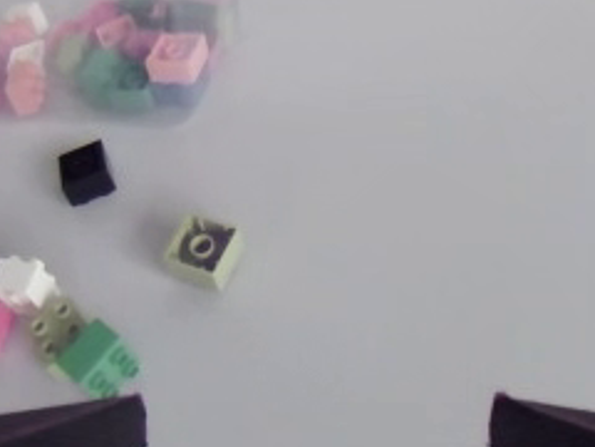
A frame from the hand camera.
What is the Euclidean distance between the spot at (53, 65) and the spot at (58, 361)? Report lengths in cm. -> 20.5
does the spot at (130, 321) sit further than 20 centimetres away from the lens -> yes
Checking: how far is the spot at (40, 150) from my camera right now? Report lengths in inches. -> 15.1
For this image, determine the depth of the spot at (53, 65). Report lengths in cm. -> 34.9
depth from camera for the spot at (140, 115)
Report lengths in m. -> 0.381
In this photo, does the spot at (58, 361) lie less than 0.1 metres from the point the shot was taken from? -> no
